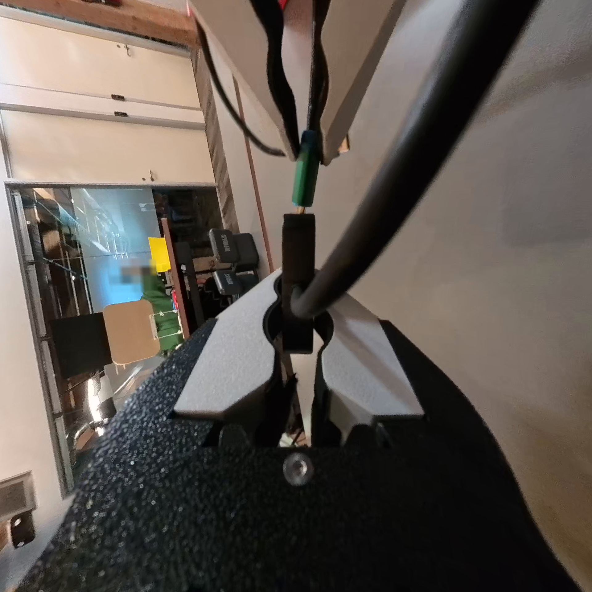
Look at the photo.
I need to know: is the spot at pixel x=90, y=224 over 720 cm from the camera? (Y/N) N
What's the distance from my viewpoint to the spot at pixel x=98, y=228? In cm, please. 330.1 cm
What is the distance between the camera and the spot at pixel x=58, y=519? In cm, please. 279.2 cm
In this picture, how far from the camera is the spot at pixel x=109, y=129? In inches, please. 135.7 in
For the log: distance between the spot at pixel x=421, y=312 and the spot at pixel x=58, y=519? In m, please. 4.541 m
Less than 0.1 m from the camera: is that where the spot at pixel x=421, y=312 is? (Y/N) N
